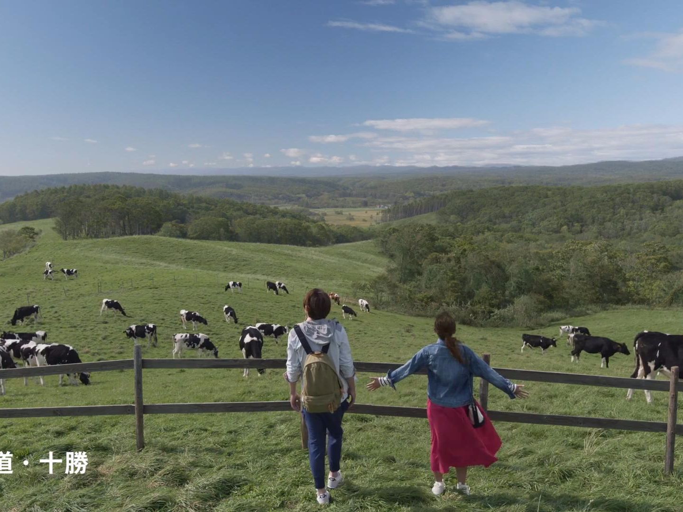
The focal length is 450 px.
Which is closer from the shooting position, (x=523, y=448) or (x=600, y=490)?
(x=600, y=490)

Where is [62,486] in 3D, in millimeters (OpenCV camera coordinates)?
(-3718, 3081, 5895)

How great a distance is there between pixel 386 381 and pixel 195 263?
5418cm

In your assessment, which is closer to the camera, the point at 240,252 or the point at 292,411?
the point at 292,411

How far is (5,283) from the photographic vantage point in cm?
4121

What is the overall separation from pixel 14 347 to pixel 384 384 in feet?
57.7

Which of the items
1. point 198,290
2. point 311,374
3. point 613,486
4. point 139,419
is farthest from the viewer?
point 198,290

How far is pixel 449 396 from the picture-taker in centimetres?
546

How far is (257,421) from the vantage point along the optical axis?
871 cm

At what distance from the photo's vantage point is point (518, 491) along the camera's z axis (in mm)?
5883

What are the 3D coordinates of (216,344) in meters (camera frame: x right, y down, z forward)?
(-6.59, 4.65, 23.32)

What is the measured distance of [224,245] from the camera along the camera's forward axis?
230ft

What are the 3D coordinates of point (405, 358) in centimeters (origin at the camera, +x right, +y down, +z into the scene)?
(289, 463, 2024)

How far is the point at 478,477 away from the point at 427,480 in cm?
74

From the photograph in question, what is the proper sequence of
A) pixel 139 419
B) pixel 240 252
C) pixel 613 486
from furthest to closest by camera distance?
1. pixel 240 252
2. pixel 139 419
3. pixel 613 486

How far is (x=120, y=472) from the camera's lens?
628cm

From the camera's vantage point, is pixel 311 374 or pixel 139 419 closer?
pixel 311 374

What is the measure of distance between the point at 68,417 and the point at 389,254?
223 ft

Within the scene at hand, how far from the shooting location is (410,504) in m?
5.52

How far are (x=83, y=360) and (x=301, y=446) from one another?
1529 centimetres

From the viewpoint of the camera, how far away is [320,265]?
64582 millimetres

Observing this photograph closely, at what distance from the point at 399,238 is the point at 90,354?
4487cm

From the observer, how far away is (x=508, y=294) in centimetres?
4778
